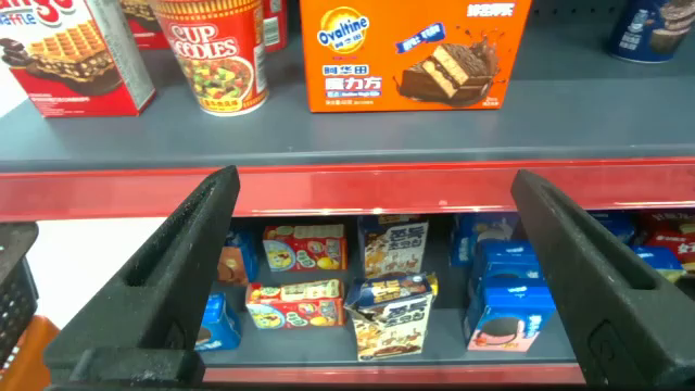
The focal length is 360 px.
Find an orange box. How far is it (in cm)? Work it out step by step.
Pixel: (418, 53)
Edges: (304, 56), (516, 56)
Size in the image = 516 - 304 = 212 px
Actual size ≈ 17.2 cm
Depth = focal length * actual size / size in the image = 360 * 17.2 / 212 = 29.2 cm
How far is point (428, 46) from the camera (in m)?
0.28
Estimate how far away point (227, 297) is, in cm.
63.7
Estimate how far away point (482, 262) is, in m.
0.55
